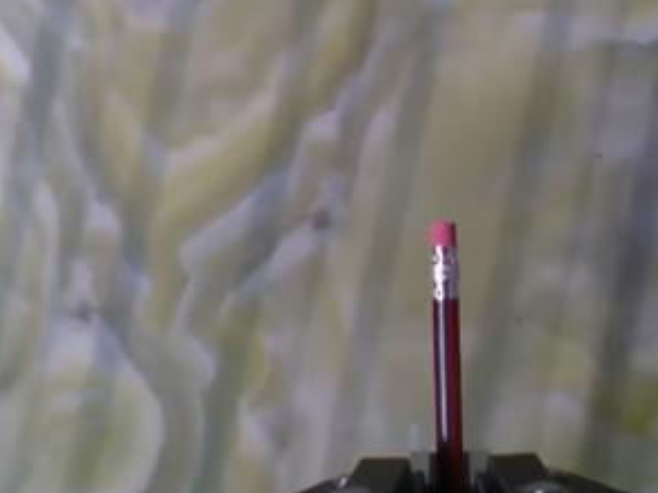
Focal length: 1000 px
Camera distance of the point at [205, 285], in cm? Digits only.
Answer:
33.1
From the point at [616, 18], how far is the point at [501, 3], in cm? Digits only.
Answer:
3.7
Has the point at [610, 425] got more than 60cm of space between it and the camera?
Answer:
No
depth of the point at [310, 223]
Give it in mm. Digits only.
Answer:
324
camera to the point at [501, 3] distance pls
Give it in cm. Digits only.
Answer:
30.9
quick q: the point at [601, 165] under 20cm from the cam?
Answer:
No
